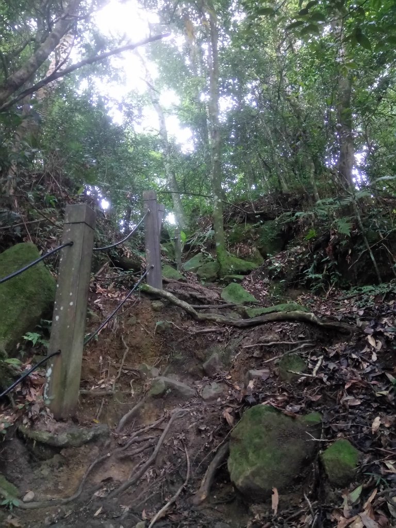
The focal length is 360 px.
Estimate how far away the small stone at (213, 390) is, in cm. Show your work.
Edge pixels: (201, 391), (223, 391)
Physical size ≈ 27.7 cm
Size in pixels = 223 − 201 = 22 px
Distance from the camera = focal length × physical size / size in pixels = 360 × 27.7 / 22 = 453.3 cm
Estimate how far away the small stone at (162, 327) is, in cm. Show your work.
Edge pixels: (155, 327), (172, 327)
Physical size ≈ 25.8 cm
Size in pixels = 172 − 155 = 17 px
Distance from the camera = focal length × physical size / size in pixels = 360 × 25.8 / 17 = 546.4 cm
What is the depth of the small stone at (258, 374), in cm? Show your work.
Edge pixels: (246, 375), (270, 373)
Physical size ≈ 27.4 cm
Size in pixels = √((270 − 246)² + (375 − 373)²) = 24 px
Distance from the camera = focal length × physical size / size in pixels = 360 × 27.4 / 24 = 411.0 cm
